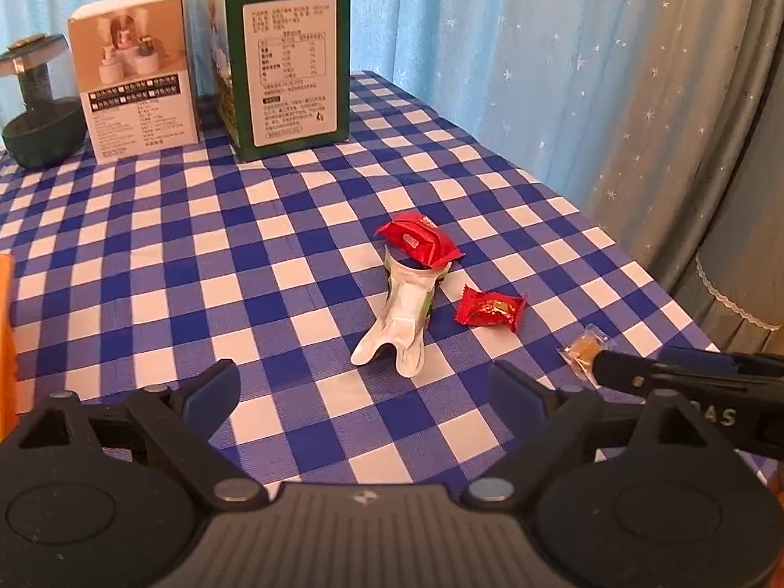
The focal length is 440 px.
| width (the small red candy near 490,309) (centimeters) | 2.5 |
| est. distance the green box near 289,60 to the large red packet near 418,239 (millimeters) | 223 |
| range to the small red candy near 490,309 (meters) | 0.288 |
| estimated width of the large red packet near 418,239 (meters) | 0.032 |
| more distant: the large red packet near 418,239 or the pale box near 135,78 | pale box |
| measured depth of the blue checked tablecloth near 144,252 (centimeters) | 33.3 |
